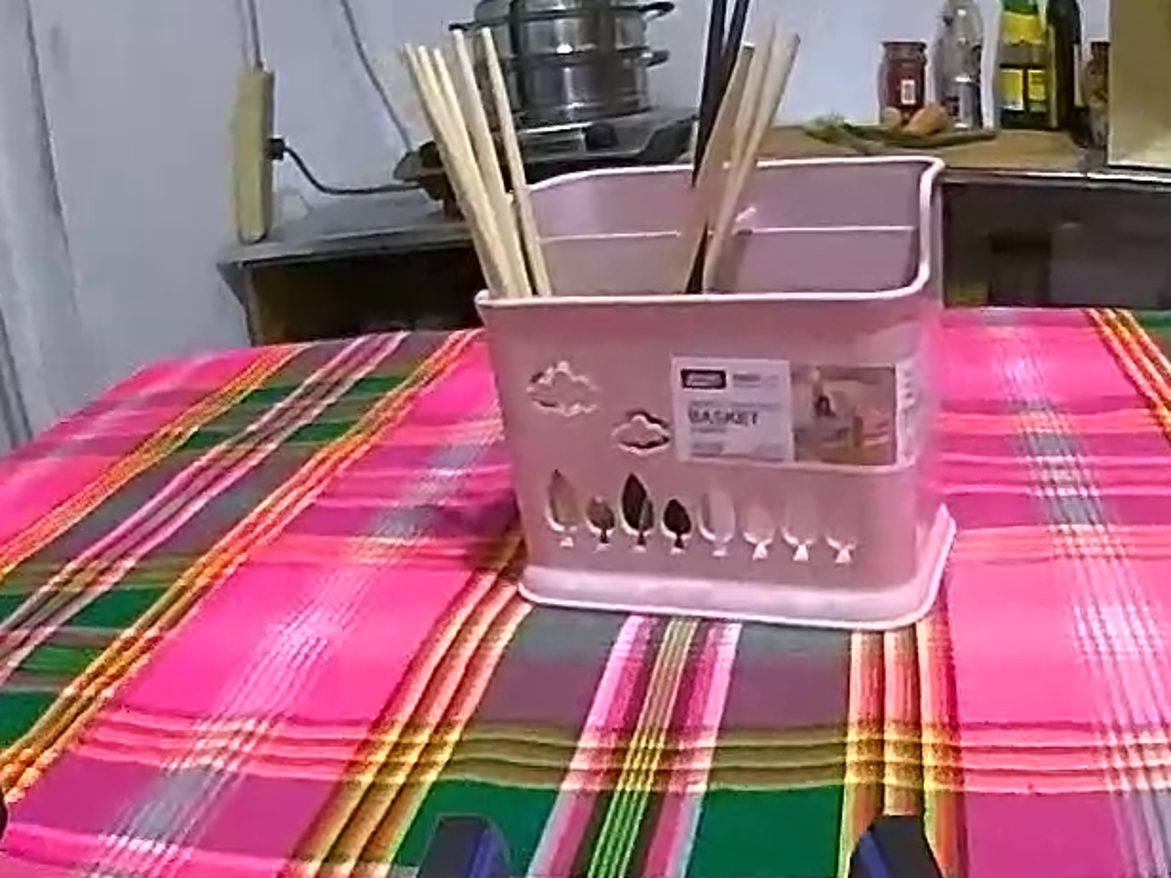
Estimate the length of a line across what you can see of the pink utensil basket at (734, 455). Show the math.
Physical size ~ 14.2 cm
Opposite edges: (502, 407), (936, 389)
Size in the image = sqrt((936 - 502)**2 + (407 - 389)**2) = 434 px
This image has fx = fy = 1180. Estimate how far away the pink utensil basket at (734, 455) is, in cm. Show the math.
Depth = focal length * physical size / size in the image = 1180 * 14.2 / 434 = 38.6 cm
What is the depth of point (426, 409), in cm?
63.1
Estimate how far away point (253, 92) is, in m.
1.395
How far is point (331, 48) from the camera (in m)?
1.588
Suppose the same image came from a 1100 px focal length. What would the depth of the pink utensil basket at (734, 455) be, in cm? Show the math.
Depth = focal length * physical size / size in the image = 1100 * 14.2 / 434 = 36.0 cm
